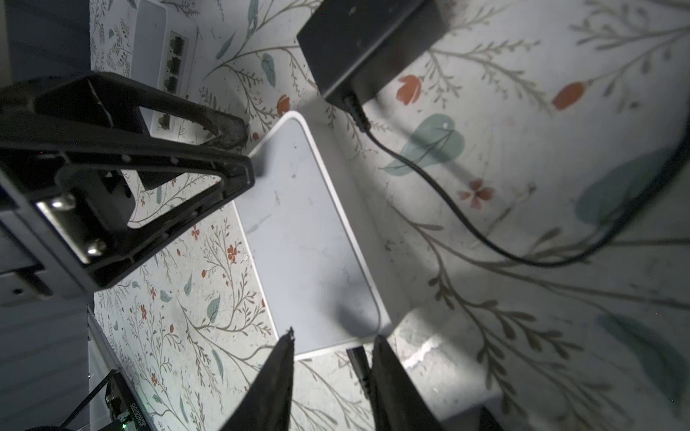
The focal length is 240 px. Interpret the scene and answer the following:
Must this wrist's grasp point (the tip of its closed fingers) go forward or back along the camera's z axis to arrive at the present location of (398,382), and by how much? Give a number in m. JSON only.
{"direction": "back", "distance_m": 0.023}

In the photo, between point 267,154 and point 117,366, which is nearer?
point 267,154

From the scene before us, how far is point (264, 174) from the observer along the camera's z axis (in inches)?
5.04

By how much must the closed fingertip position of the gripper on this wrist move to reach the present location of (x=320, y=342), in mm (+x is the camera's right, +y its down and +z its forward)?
(-5, 7, 18)

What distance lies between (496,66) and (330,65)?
0.199ft

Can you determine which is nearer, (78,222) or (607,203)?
(607,203)

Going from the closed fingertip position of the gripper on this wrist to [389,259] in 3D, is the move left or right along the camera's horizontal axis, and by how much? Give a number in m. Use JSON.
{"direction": "right", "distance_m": 0.028}

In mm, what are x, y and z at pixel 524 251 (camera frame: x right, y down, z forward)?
(67, 14, 84)

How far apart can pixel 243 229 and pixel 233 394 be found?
0.145 meters

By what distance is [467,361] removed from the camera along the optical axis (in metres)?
0.097

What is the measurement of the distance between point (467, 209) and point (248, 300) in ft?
0.511

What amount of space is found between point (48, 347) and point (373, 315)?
2.403 feet

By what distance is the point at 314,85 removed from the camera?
0.134 metres

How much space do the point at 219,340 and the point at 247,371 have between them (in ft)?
0.130

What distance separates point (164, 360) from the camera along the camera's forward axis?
27.9cm

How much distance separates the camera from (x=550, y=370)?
8.2 centimetres

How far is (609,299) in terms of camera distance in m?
0.073

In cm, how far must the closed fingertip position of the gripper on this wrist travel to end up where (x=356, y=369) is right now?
3.1

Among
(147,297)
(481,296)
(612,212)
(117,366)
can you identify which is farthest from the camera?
(117,366)

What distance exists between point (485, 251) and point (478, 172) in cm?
2.8

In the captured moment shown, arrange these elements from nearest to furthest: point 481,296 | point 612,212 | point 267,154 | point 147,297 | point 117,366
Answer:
point 612,212
point 481,296
point 267,154
point 147,297
point 117,366

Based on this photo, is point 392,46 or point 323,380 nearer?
point 392,46

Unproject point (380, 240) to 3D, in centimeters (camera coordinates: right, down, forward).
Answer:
(2.2, 1.3, 11.4)

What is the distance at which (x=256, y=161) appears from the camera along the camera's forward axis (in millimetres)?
131

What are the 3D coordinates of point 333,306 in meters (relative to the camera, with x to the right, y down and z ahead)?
(0.000, 0.040, 0.107)

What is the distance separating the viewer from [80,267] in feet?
0.313

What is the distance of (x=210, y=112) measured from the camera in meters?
0.152
